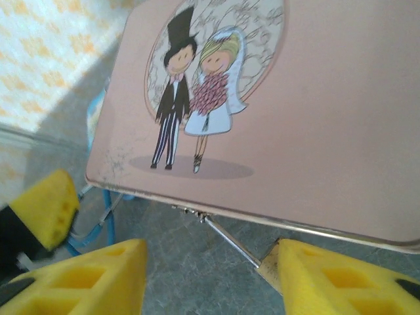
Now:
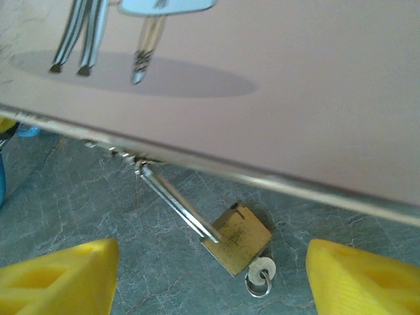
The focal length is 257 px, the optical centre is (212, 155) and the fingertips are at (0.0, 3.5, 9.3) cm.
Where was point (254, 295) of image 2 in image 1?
out of view
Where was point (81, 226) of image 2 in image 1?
[170, 264]
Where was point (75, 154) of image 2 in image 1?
[163, 210]
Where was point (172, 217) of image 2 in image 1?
[236, 254]
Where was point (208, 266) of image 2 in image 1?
[267, 293]
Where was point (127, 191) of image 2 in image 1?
[202, 236]
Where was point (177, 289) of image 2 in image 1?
[244, 313]
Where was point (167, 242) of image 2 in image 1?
[234, 274]
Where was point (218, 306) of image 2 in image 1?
out of view
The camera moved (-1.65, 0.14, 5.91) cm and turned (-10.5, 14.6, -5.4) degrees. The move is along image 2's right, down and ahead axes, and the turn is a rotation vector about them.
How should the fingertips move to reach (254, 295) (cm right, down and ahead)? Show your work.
In image 1: out of view, so can't triangulate
Estimated depth ≈ 14.0 cm
Right of the camera = (x - centre x) * depth / focal length = (254 - 212) * 14.0 / 257 = 2.3 cm
Down from the camera = (y - centre y) * depth / focal length = (295 - 155) * 14.0 / 257 = 7.6 cm
Offset = (right, down, depth) - fingertips = (2.3, 7.6, 14.0) - (0.0, 3.5, 9.3) = (2.3, 4.1, 4.7) cm
If I closed now, would that point be between the fingertips? no
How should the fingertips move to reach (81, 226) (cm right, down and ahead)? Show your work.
In image 1: (170, 264)
Lens distortion: small
With the camera's turn undone = (170, 264) rotated by (10.5, -14.6, 5.4) degrees = (94, 211)
Disparity in y = 211 - 226 = -15 px
Pixels from centre = 211 - 155 = 56 px
Depth = (focal length * move down - pixels from centre * move ahead) / disparity = (257 * 0.14 - 56 * 5.91) / (-15) = (35.98 - 330.96) / (-15) = -294.98 / (-15) = 19.7 cm
Right of the camera = (x - centre x) * depth / focal length = (81 - 212) * 19.7 / 257 = -10.0 cm
Down from the camera = (y - centre y) * depth / focal length = (226 - 155) * 19.7 / 257 = 5.4 cm
Offset = (right, down, depth) - fingertips = (-10.0, 5.4, 19.7) - (0.0, 3.5, 9.3) = (-10.0, 1.9, 10.4) cm
If I closed now, would that point be between the fingertips? no
